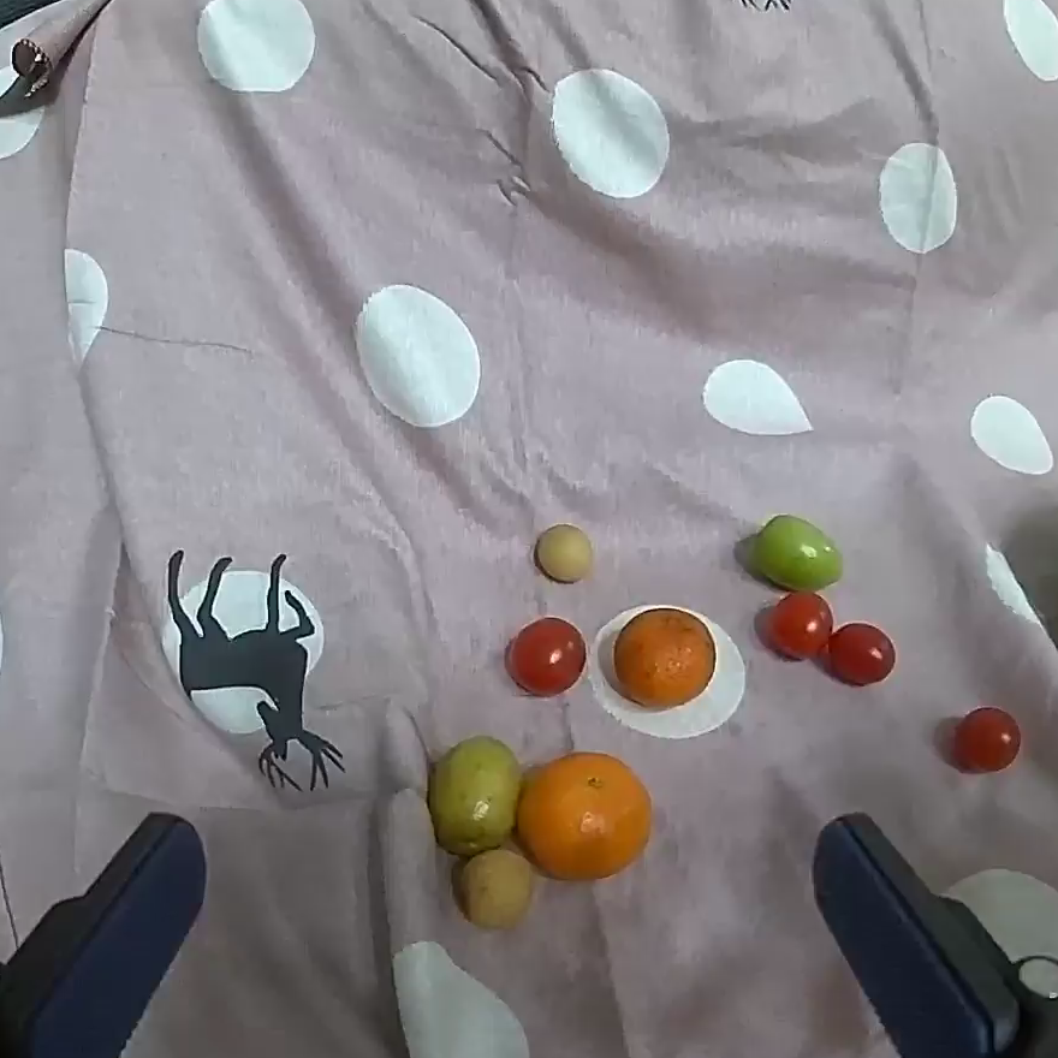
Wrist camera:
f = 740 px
Prompt: Is the green fruit seen at (479,778) too wide to fit between the fingers when they open to 6 cm? Yes or no?
Response: No.

Prompt: Using the wrist camera's axes, express the position of the red tomato seen at (546,658) relative to the yellow-green fruit seen at (499,880) as left/right, up/down and forward/back distances. Use cm. Use signs: + is left and down and forward.
Response: (-1.8, -7.1, 6.0)

Prompt: Looking through the camera, how would the green fruit seen at (479,778) have to move, left/right, up/down and forward/back, to end up at the red tomato seen at (546,658)? Use cm. Use signs: + is left and down and forward.
Response: (-2.5, -3.9, 4.3)

Prompt: The yellow-green fruit seen at (499,880) wider than 5 cm? Yes or no?
Response: No.

Prompt: Is the red tomato seen at (546,658) more than 2.1 cm wide? Yes or no?
Response: Yes.

